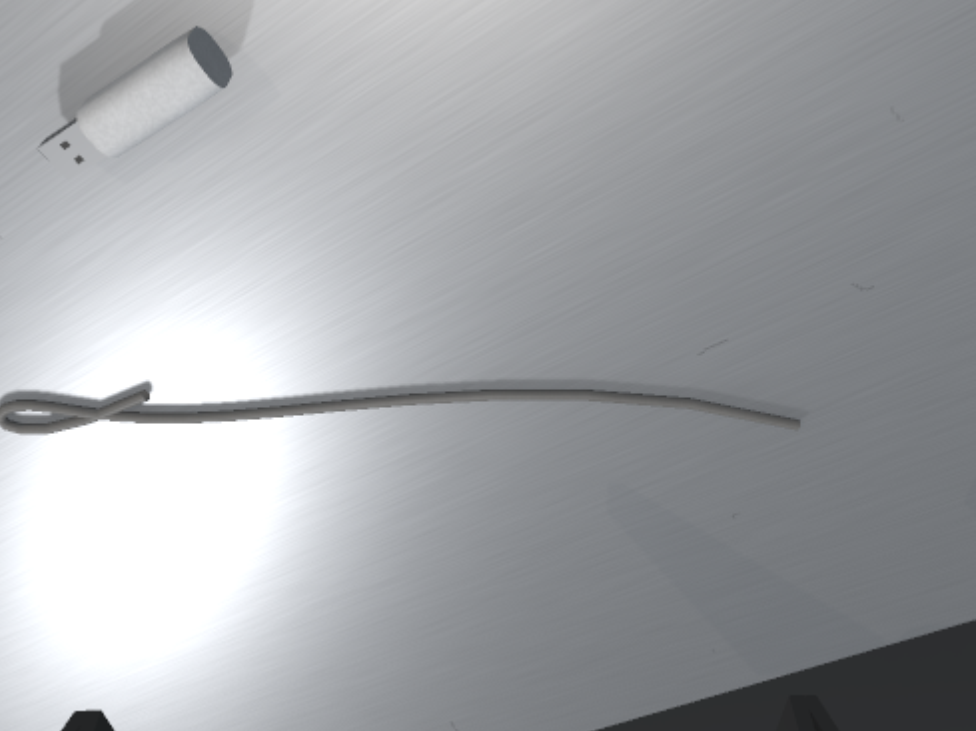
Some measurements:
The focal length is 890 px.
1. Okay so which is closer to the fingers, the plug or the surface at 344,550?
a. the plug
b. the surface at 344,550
a.
